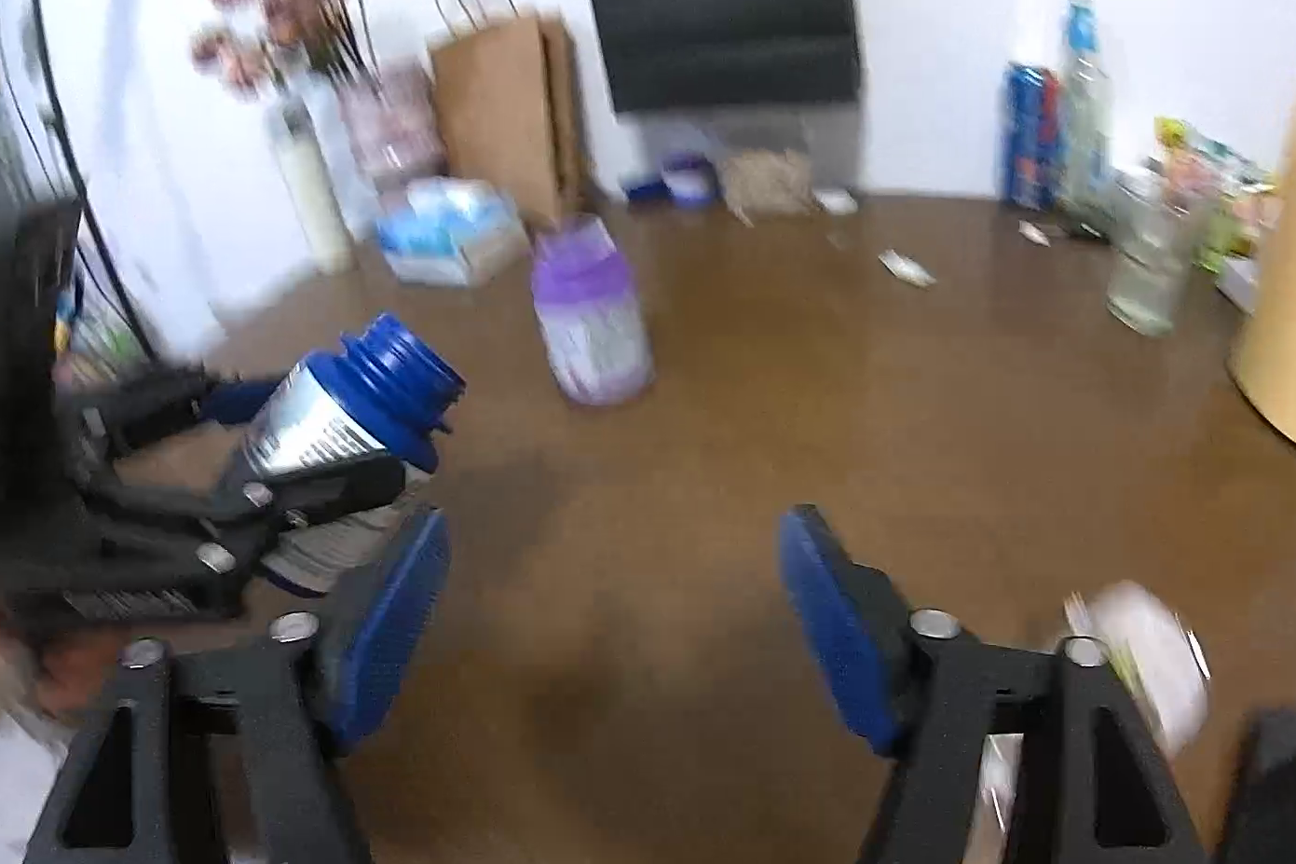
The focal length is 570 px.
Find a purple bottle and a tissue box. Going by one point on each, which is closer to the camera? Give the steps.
Purple bottle: pixel (592, 322), depth ~ 33.5 cm
Tissue box: pixel (452, 234), depth ~ 54.7 cm
Comparison: 33.5 < 54.7
Closer to the camera: purple bottle
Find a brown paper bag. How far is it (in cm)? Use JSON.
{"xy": [512, 108], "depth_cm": 62.3}
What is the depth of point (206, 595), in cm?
10.6
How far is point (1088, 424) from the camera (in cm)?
24.9
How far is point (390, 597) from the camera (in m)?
0.079
